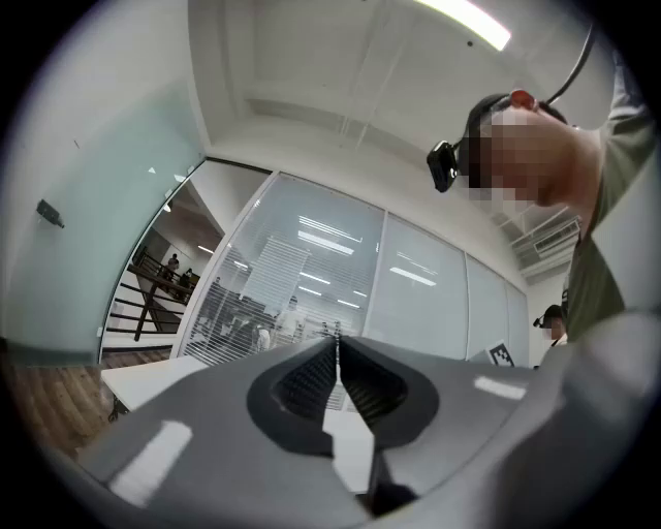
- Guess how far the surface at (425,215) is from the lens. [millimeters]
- 1498mm
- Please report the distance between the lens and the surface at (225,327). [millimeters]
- 811mm
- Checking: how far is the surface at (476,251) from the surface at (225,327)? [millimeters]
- 2637mm
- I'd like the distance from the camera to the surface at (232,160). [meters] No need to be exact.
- 1.26m
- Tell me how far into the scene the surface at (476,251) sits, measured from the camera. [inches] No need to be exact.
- 61in
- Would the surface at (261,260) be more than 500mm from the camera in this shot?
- yes
